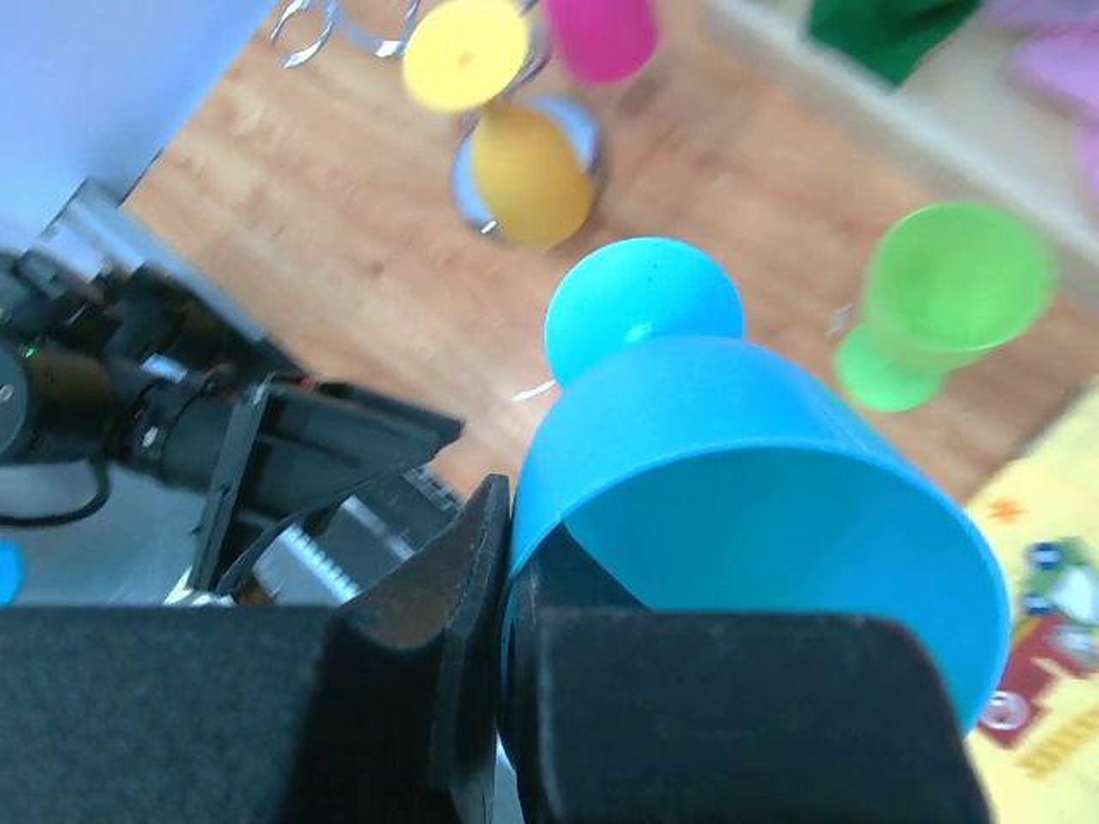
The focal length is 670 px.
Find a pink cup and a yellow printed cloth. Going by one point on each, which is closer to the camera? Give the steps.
Pink cup: pixel (605, 38), depth ≈ 47.4 cm
Yellow printed cloth: pixel (1036, 737), depth ≈ 41.8 cm
Comparison: 41.8 < 47.4
Answer: yellow printed cloth
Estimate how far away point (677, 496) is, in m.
0.169
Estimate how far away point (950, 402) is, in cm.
48.3
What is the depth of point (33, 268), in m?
0.353
